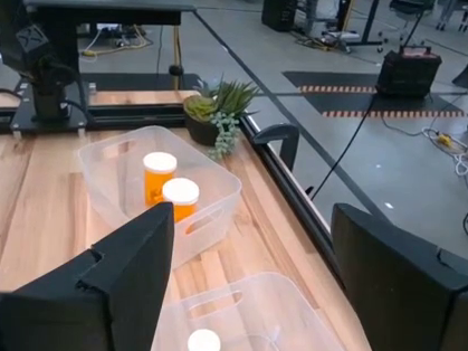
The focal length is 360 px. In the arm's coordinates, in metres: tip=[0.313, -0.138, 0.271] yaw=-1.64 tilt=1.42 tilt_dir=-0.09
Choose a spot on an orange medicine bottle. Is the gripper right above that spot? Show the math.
Orange medicine bottle: at (160, 161)
Going straight down, the gripper lands: below the picture
Gap right in the picture ≈ -0.075 m
Gap up in the picture ≈ 0.344 m
Picture right, in the arm's axes = (cos(yaw), sin(yaw)) = (cos(-1.64), sin(-1.64)) = (-0.069, -0.998)
Picture up, in the arm's axes = (-sin(yaw), cos(yaw)) = (0.998, -0.069)
Move = gap right × picture right + gap up × picture up = -0.075 × (-0.069, -0.998) + 0.344 × (0.998, -0.069) = (0.348, 0.051) m
Goal = tip + move = (0.313, -0.138) + (0.348, 0.051) = (0.661, -0.087) m
Length of the move = √(0.348² + 0.051²) = 0.352 m
Lined up (within 0.02 m)? 0.352 ≥ 0.02, so no
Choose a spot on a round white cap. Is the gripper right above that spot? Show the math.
Round white cap: at (179, 190)
Going straight down, the gripper lands: below the picture
Gap right in the picture ≈ -0.041 m
Gap up in the picture ≈ 0.280 m
Picture right, in the arm's axes = (cos(yaw), sin(yaw)) = (cos(-1.64), sin(-1.64)) = (-0.069, -0.998)
Picture up, in the arm's axes = (-sin(yaw), cos(yaw)) = (0.998, -0.069)
Move = gap right × picture right + gap up × picture up = -0.041 × (-0.069, -0.998) + 0.280 × (0.998, -0.069) = (0.282, 0.022) m
Goal = tip + move = (0.313, -0.138) + (0.282, 0.022) = (0.595, -0.116) m
Length of the move = √(0.282² + 0.022²) = 0.283 m
Lined up (within 0.02 m)? 0.283 ≥ 0.02, so no
